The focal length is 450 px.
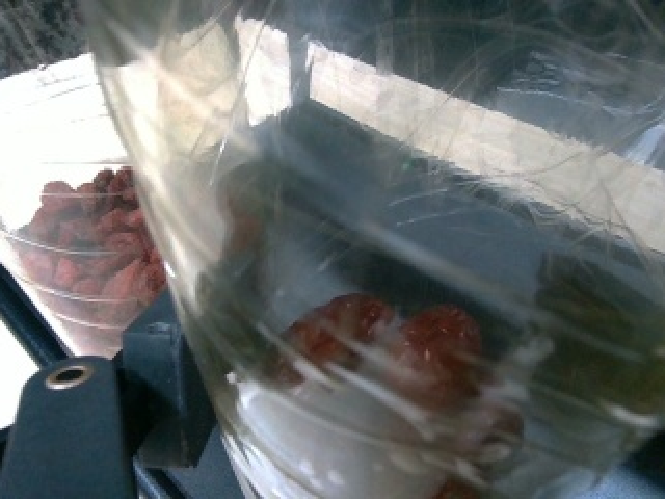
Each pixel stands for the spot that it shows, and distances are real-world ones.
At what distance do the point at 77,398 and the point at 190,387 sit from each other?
16 millimetres

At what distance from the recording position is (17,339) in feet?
0.562

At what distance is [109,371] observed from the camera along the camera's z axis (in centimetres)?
6.6

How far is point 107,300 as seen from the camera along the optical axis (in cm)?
11.7

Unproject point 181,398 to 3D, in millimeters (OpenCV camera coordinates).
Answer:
(-23, 23, 71)

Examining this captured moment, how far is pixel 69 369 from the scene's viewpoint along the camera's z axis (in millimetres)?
67

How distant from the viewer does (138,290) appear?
0.104 m

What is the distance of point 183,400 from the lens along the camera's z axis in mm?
71

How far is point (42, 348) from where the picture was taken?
16.7 cm

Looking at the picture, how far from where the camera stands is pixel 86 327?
114 millimetres

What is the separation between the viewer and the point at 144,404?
0.232 ft

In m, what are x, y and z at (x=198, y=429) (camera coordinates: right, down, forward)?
(-0.022, 0.029, 0.074)

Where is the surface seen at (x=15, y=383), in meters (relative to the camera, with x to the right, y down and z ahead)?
(-0.117, 0.050, 0.172)
